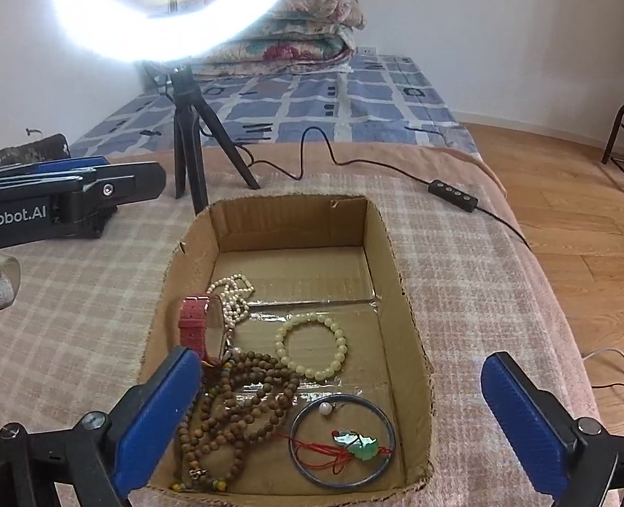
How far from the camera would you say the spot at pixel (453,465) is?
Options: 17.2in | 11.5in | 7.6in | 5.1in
7.6in
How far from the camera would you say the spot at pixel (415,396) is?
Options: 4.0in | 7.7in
7.7in
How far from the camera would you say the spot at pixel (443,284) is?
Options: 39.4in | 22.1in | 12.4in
12.4in
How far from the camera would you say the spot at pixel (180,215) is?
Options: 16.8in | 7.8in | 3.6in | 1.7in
16.8in
